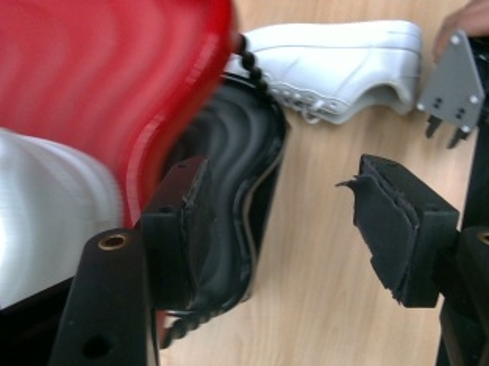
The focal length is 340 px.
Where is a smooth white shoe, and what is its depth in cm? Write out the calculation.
Position in the image: (339, 68)
Opposite edges: (333, 24), (336, 122)
Apparent size = √((336 - 333)² + (122 - 24)²) = 98 px
Physical size ≈ 12.2 cm
Distance from the camera = focal length · physical size / apparent size = 340 · 12.2 / 98 = 42.3 cm
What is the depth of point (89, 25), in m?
0.206
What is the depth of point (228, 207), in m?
0.402
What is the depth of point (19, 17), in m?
0.203
